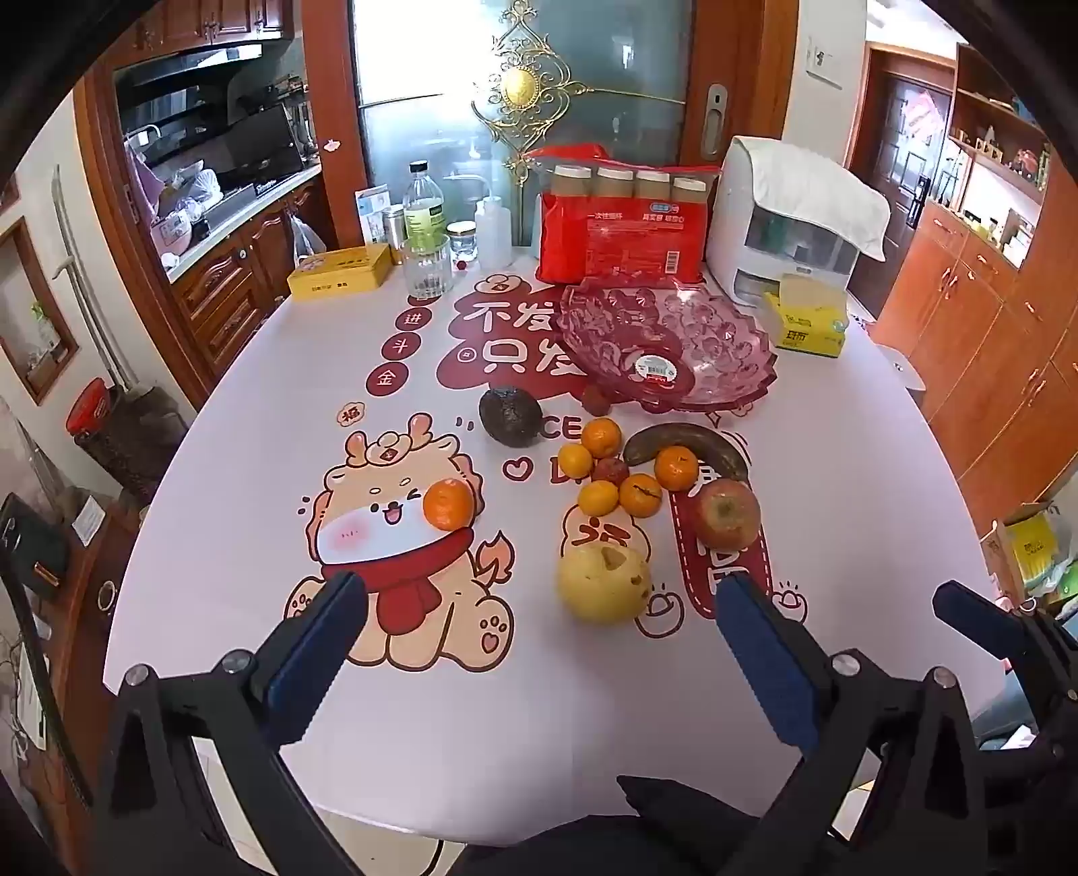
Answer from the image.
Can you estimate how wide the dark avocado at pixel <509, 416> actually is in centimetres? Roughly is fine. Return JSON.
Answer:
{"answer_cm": 6}
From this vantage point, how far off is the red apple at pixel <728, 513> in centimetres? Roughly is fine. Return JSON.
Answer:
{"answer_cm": 32}
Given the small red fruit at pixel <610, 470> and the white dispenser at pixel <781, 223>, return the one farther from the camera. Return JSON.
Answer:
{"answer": "white dispenser"}
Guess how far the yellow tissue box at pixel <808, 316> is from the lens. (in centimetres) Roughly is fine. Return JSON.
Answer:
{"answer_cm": 52}
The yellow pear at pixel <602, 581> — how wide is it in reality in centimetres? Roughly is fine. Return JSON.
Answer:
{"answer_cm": 7}
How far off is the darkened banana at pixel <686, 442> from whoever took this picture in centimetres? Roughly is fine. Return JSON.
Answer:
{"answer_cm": 40}
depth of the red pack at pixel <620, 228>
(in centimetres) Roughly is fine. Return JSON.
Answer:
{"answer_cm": 56}
